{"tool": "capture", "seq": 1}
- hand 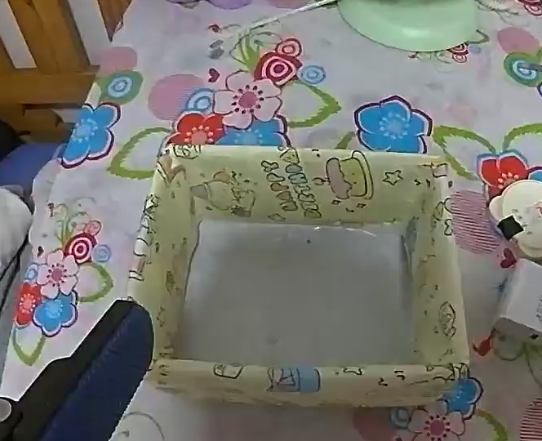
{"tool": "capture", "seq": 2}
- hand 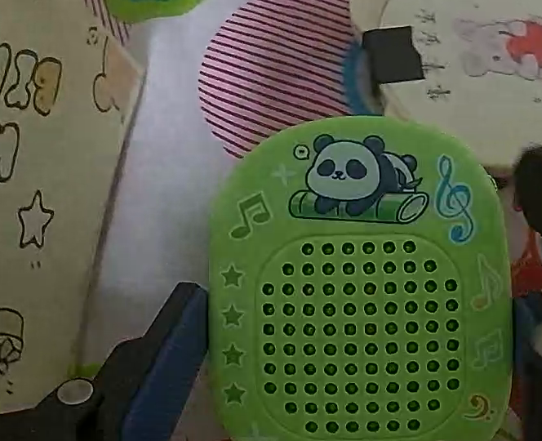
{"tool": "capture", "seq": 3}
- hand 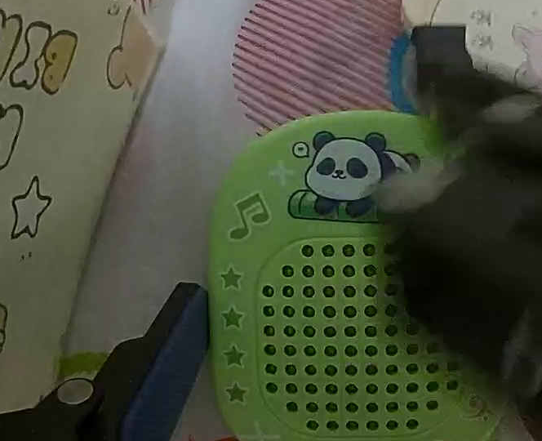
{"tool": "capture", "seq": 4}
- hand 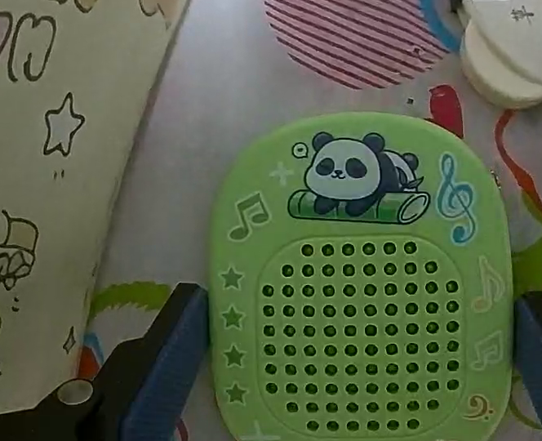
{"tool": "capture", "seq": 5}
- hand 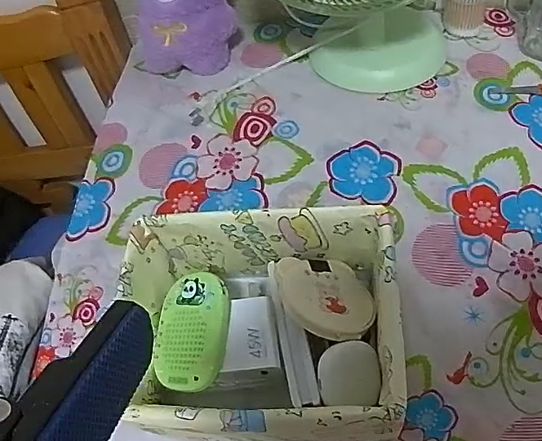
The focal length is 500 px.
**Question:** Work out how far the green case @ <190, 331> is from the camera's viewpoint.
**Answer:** 36.1 centimetres or so.

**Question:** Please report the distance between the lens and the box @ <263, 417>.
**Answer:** Somewhere near 28.6 centimetres.

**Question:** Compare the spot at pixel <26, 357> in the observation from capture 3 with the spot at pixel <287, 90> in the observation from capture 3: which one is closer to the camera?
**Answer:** The spot at pixel <26, 357> in the observation from capture 3 is nearer the lens.

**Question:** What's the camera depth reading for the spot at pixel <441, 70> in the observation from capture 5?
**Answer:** Somewhere near 56.3 centimetres.

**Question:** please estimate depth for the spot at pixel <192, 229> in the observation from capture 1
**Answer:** Somewhere near 38.9 centimetres.

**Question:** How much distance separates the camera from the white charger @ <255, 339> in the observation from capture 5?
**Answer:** 35.2 centimetres or so.

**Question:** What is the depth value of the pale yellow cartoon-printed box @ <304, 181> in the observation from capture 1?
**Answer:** Looks like 35.2 centimetres.

